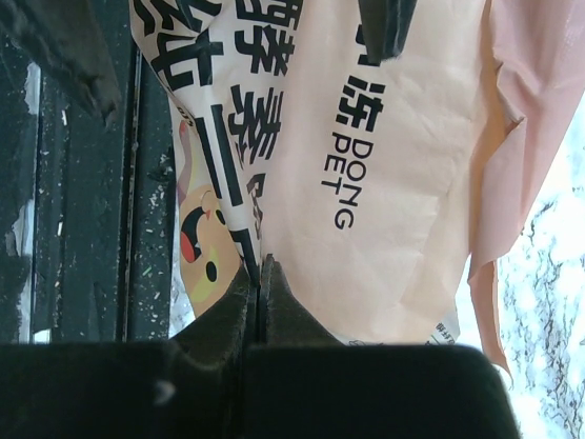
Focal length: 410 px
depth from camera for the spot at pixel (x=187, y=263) 19.4cm
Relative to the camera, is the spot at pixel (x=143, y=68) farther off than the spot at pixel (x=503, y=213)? yep
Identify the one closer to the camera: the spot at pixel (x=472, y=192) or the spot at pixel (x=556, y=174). the spot at pixel (x=472, y=192)
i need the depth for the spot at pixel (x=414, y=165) 13.4cm
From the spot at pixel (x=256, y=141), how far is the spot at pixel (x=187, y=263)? 9.4cm
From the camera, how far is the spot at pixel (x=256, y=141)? 12.1cm
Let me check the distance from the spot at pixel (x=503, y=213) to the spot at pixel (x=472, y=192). 1.1cm
